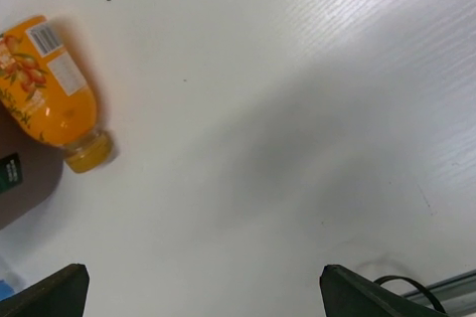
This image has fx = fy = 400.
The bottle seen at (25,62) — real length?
114 millimetres or so.

